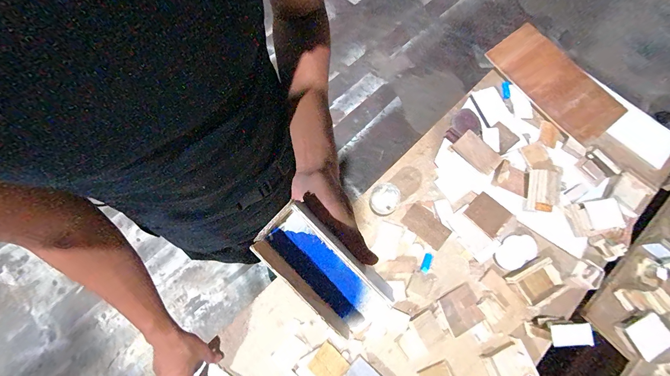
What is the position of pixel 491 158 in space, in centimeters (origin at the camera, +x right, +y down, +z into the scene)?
(39.0, -7.5, 71.7)

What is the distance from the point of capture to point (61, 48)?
0.30 metres

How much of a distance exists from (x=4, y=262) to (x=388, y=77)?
2.15 meters

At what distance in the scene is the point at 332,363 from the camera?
0.58m

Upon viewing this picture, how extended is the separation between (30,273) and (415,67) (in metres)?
2.28

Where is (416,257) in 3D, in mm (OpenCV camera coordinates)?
(190, 161, 668)

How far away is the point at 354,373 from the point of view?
0.59 m

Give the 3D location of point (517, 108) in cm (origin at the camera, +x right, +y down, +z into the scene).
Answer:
(49.9, -21.8, 78.4)

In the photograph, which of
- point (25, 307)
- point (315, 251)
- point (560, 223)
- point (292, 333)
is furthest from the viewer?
point (25, 307)

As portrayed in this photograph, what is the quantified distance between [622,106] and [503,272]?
572mm

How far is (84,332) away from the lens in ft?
4.24

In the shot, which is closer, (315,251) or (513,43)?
(315,251)

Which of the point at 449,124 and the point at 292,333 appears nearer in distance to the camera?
the point at 292,333

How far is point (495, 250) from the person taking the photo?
0.67m

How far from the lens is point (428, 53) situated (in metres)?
1.83

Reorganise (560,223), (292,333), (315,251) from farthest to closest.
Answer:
1. (560,223)
2. (292,333)
3. (315,251)

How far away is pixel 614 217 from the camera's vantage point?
2.112ft

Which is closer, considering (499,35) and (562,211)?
(562,211)

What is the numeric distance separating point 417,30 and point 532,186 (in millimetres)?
1606

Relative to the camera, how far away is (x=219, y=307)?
1.32 metres

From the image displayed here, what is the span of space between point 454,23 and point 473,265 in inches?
71.00

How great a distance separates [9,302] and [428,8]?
2.77 m

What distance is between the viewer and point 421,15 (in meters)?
1.93
